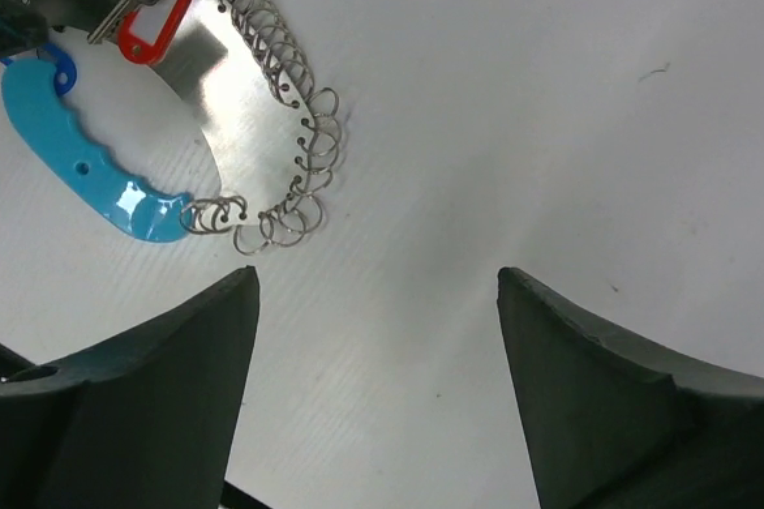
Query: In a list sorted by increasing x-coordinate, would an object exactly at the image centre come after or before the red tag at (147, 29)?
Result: after
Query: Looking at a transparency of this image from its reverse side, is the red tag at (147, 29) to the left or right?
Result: right
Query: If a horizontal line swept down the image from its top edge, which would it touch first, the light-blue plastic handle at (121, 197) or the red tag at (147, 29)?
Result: the red tag
